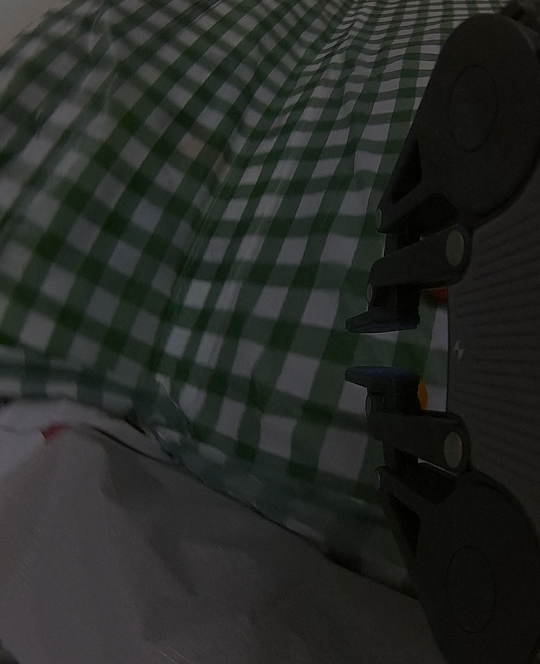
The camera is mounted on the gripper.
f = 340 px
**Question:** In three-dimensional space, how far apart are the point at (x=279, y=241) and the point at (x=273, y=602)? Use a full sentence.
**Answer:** The distance separating the point at (x=279, y=241) and the point at (x=273, y=602) is roughly 32.5cm.

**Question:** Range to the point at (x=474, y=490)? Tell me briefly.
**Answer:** The camera is separated from the point at (x=474, y=490) by 4.9cm.

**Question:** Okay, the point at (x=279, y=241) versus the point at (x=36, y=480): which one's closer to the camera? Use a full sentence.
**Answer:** Looking at the point at (x=279, y=241) and the point at (x=36, y=480), the camera sits closer to the point at (x=36, y=480).

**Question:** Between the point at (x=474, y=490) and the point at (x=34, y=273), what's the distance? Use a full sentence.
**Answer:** The straight-line distance between the point at (x=474, y=490) and the point at (x=34, y=273) is 38.2cm.

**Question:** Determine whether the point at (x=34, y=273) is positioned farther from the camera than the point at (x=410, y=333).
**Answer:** yes

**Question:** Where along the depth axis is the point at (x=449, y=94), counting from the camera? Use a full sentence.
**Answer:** From where the picture was taken, the point at (x=449, y=94) is about 5.2cm away.

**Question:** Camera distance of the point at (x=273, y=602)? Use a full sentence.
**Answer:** Relative to the camera, the point at (x=273, y=602) sits at a depth of 11.6cm.

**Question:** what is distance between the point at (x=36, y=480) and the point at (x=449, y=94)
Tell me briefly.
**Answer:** The point at (x=36, y=480) and the point at (x=449, y=94) are 26.5cm apart.

